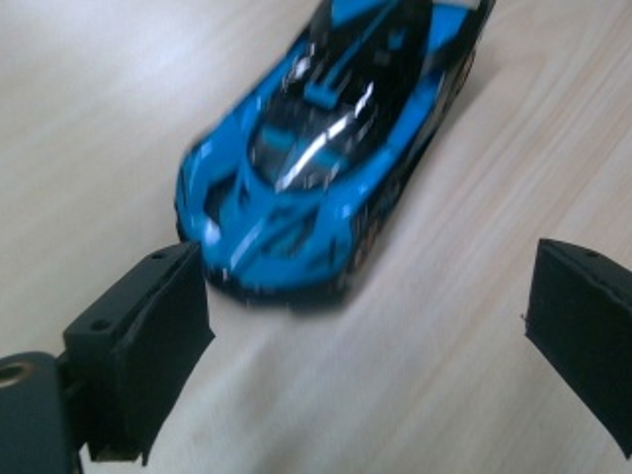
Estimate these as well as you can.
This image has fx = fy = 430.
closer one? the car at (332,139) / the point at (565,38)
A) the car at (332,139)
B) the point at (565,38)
A
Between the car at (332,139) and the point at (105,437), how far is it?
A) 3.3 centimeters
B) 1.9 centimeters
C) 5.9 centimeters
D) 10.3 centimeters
D
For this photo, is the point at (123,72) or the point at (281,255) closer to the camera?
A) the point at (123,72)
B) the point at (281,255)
B
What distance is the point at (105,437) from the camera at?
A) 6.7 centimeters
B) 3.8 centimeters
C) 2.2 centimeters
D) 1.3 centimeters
A
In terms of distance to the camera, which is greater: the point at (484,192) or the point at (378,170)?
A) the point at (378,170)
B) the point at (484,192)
B
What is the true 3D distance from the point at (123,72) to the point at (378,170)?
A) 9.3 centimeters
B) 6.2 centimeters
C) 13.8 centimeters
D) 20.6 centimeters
C
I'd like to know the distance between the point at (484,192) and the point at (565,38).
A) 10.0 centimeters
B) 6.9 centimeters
A
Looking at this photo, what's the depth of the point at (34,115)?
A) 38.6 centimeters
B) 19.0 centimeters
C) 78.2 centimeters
B
